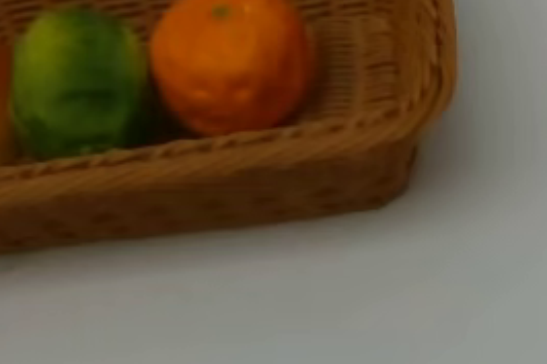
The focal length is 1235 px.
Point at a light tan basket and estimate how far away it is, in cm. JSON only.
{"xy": [165, 183], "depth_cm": 49.1}
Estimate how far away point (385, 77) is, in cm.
58.9
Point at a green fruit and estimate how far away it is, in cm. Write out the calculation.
Location: (77, 81)
Endpoints: (10, 83), (149, 83)
Size in pixels = 149 - 10 = 139 px
Actual size ≈ 5.7 cm
Distance from the camera = focal length · actual size / size in pixels = 1235 · 5.7 / 139 = 50.6 cm
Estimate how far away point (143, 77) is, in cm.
53.8
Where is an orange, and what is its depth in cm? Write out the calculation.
Location: (229, 56)
Endpoints: (155, 77), (311, 38)
Size in pixels = √((311 - 155)² + (77 - 38)²) = 161 px
Actual size ≈ 7.2 cm
Distance from the camera = focal length · actual size / size in pixels = 1235 · 7.2 / 161 = 55.2 cm
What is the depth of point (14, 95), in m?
0.527
